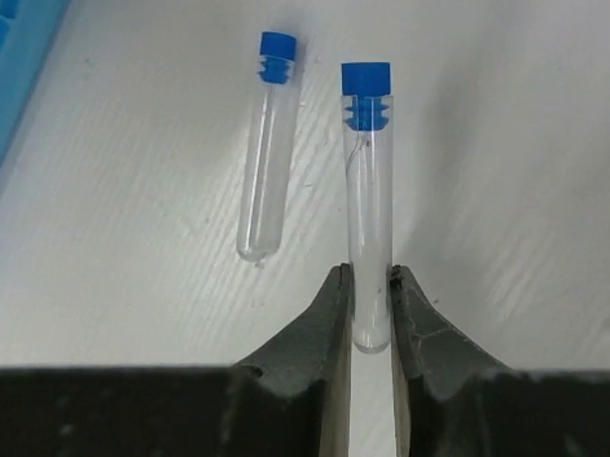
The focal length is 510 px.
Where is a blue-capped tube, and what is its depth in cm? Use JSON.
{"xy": [367, 80], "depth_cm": 12.6}
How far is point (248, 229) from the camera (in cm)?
19.7
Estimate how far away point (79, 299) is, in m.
0.208
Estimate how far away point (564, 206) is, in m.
0.182
